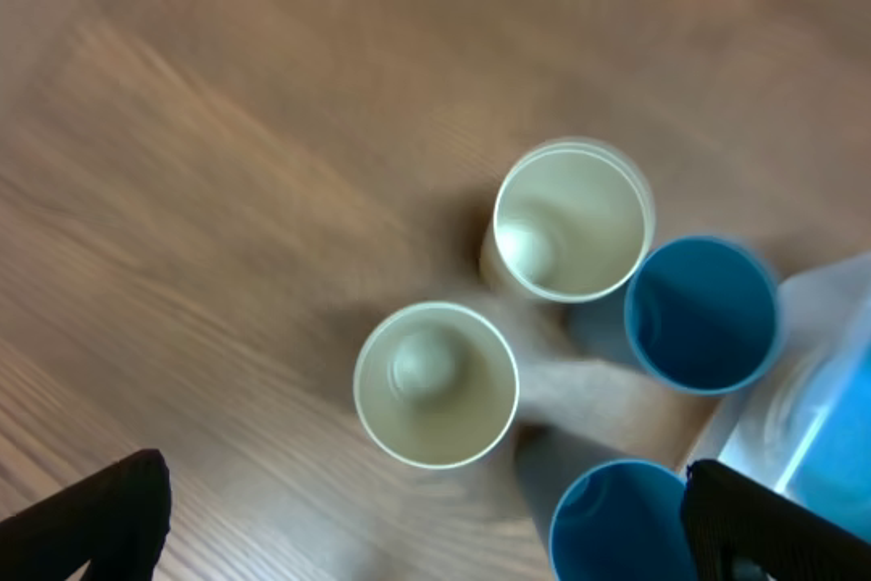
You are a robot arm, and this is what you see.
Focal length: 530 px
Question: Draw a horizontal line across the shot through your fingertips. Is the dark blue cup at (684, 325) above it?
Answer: Yes

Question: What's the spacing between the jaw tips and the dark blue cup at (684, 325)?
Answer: Approximately 0.358 meters

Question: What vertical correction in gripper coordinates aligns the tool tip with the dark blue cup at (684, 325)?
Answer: 0.125 meters down

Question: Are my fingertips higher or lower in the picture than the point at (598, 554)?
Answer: Higher

